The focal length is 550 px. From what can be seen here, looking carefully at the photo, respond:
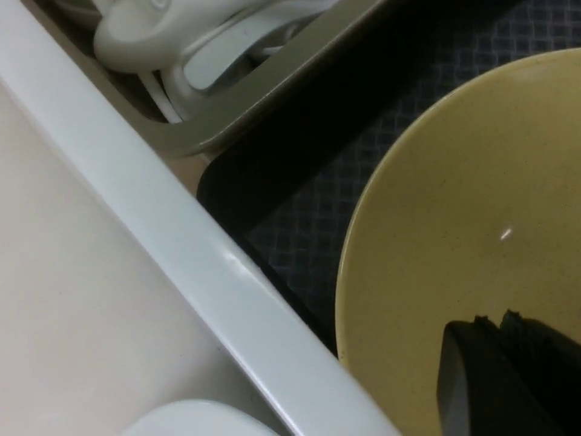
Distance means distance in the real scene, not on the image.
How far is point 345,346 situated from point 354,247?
0.124 feet

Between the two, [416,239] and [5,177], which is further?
[5,177]

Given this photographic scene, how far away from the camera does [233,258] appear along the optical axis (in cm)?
15.3

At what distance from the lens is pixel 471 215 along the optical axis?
0.849 feet

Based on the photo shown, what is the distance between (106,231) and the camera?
302 mm

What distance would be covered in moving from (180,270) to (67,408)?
17.1 cm

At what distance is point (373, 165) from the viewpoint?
11.98 inches

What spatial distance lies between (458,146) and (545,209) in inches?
2.77

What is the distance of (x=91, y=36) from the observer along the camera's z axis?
0.961ft

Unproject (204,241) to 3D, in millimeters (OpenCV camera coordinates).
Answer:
(-24, 7, 154)

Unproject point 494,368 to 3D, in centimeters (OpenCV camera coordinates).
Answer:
(3.5, 2.6, 9.5)

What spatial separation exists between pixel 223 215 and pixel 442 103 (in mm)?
129

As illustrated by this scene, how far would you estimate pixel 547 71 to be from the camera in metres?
0.235

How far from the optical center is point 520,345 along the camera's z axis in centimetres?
10.4

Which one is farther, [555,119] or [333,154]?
[333,154]

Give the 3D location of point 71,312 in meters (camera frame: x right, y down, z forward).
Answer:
(-0.117, 0.050, 0.291)

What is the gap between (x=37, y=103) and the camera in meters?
0.167

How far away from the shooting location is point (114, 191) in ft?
0.521

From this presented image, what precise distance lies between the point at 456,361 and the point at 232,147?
22.2 cm
